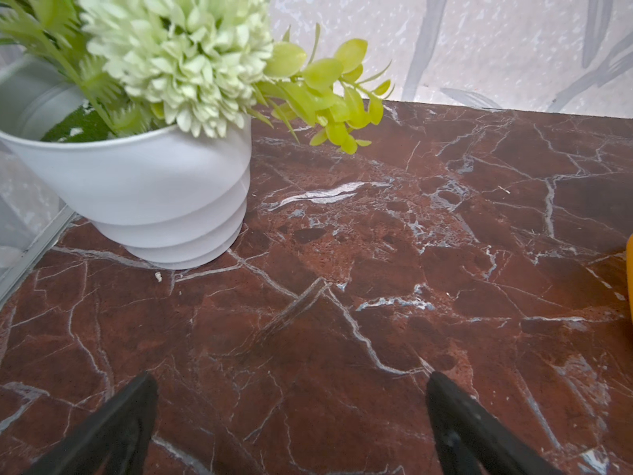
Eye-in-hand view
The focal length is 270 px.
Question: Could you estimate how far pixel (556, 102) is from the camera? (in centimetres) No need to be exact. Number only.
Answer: 41

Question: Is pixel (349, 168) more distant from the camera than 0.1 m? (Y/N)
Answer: Y.

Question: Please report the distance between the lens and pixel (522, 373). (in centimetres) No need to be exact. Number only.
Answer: 18

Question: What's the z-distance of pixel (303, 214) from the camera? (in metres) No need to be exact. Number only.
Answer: 0.24

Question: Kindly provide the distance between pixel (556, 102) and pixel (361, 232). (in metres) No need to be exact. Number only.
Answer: 0.39

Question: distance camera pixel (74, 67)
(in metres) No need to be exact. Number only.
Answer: 0.09

